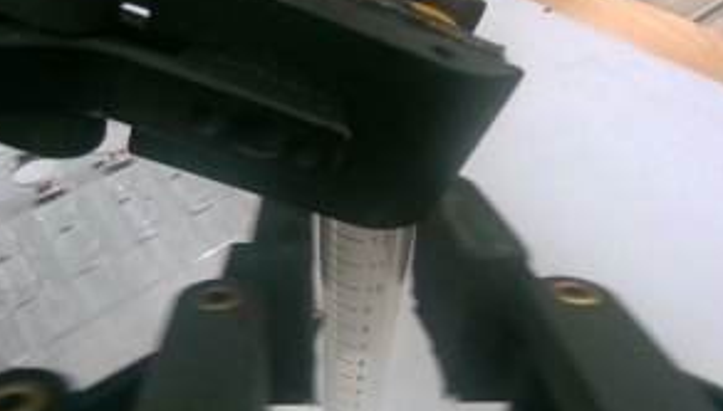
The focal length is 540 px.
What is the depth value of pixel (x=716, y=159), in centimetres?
Approx. 28.5 centimetres
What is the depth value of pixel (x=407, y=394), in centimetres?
Approx. 19.3 centimetres
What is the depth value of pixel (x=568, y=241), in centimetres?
Approx. 24.4 centimetres
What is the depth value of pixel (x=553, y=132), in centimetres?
Approx. 29.5 centimetres
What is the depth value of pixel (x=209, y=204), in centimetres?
Approx. 22.0 centimetres
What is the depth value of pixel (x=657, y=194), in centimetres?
Approx. 26.6 centimetres
